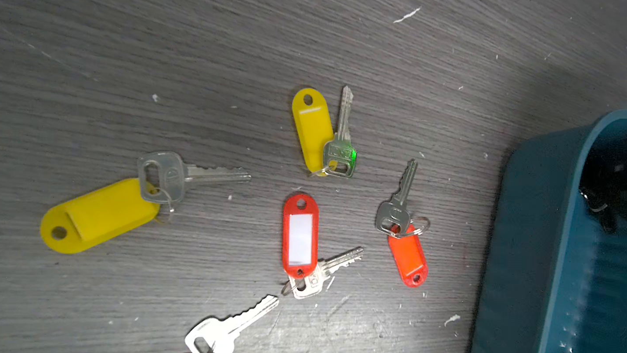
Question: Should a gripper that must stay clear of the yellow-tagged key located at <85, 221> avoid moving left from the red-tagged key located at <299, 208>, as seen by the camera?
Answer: yes

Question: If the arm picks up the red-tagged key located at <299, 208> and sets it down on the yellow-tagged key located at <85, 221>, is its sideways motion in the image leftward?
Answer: yes

